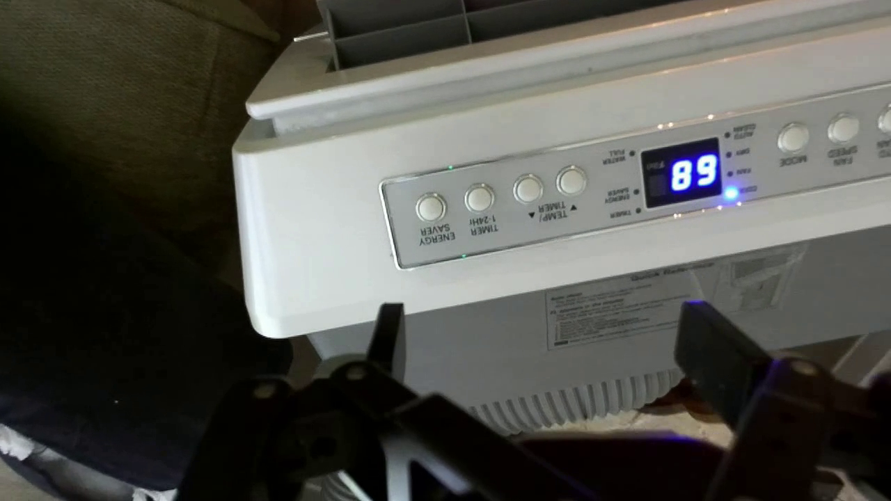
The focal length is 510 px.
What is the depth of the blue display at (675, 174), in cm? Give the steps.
Real span ≈ 3.9 cm
Edges: (644, 180), (719, 166)
Span in the image = √((719 − 644)² + (180 − 166)²) = 76 px
Depth = focal length × real span ÷ span in the image = 510 × 3.9 ÷ 76 = 26.2 cm
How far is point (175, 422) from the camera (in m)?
0.32
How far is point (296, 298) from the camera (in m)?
0.28
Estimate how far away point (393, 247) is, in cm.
27.0
